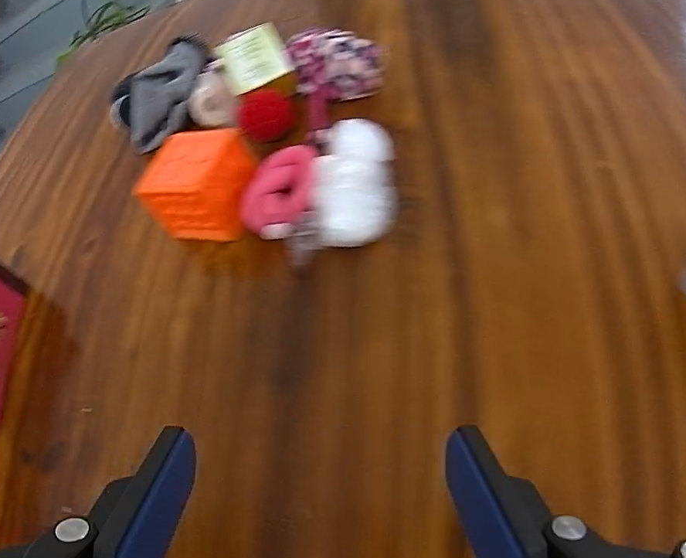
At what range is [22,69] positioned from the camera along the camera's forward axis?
55.39 inches

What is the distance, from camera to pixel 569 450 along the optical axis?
0.602ft

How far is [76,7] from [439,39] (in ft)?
5.138

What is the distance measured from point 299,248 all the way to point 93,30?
4.573 feet

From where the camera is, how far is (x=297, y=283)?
0.890 feet

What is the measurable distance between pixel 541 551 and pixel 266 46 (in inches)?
14.08

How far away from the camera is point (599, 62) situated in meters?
0.305

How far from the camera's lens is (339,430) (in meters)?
0.219

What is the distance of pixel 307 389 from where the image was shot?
0.235m

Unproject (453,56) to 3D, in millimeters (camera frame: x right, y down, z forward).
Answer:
(91, -182, 347)

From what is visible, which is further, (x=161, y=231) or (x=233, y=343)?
(x=161, y=231)

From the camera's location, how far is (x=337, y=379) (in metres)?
0.233

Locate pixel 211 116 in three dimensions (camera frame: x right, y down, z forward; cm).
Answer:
(-10.2, -13.0, 34.9)

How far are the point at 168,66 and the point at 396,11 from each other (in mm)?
224

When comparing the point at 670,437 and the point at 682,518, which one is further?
the point at 670,437

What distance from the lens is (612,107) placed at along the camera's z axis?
0.277 meters

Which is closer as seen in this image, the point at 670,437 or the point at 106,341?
the point at 670,437
